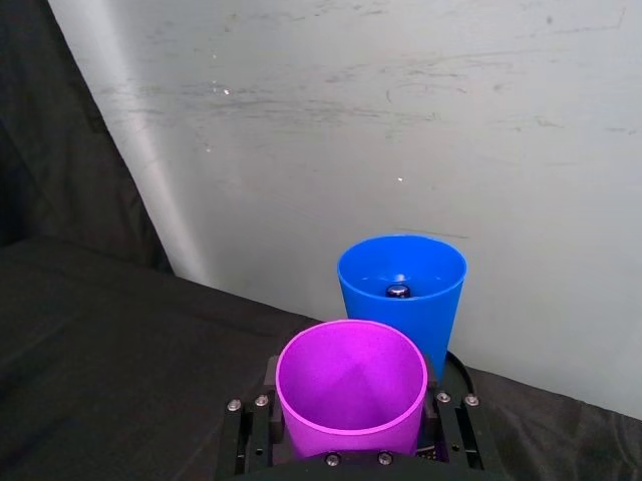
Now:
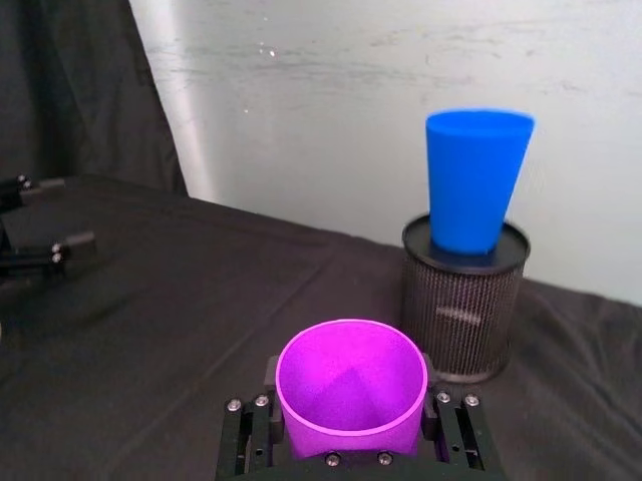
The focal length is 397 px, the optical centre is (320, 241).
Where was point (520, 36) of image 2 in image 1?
[484, 70]
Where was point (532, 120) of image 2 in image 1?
[461, 274]
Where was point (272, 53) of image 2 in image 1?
[226, 92]
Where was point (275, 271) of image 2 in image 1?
[218, 374]
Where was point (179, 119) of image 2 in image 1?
[142, 160]
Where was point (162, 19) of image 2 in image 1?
[111, 59]
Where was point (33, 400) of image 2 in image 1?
out of view
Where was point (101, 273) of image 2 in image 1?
[31, 385]
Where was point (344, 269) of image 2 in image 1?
hidden
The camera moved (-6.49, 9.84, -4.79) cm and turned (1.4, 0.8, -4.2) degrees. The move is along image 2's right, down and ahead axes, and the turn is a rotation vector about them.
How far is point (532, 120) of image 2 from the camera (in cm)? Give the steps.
In image 1: (461, 274)
Lens distortion: small
Corrected for the turn = (461, 274) rotated by (-1.4, -0.8, 4.2) degrees = (452, 294)
Disparity in y = 294 − 120 = 174 px
Pixels from centre = 294 − 241 = 53 px
Depth = (focal length × move down − pixels from centre × move ahead) ÷ disparity = (397 × 9.84 − 53 × (-4.79)) ÷ 174 = (3906.48 − (-253.87)) ÷ 174 = 4160.35 ÷ 174 = 23.9 cm
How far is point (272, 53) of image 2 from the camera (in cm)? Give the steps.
In image 1: (226, 92)
Lens distortion: small
Corrected for the turn = (226, 92) rotated by (-1.4, -0.8, 4.2) degrees = (232, 96)
Disparity in y = 96 − 53 = 43 px
Pixels from centre = 96 − 241 = -145 px
Depth = (focal length × move down − pixels from centre × move ahead) ÷ disparity = (397 × 9.84 − (-145) × (-4.79)) ÷ 43 = (3906.48 − 694.55) ÷ 43 = 3211.93 ÷ 43 = 74.7 cm
